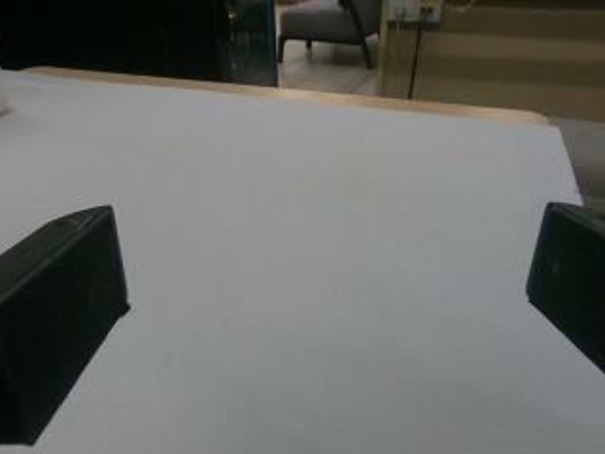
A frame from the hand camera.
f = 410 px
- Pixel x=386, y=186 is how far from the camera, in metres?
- 0.285 m from the camera.
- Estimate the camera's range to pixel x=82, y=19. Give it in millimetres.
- About 1256 mm from the camera.
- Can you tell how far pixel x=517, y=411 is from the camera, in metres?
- It's roughly 0.147 m from the lens.
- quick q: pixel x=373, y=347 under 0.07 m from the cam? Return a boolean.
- false
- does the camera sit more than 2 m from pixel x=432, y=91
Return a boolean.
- false
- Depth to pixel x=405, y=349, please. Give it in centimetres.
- 17.2 cm or so.
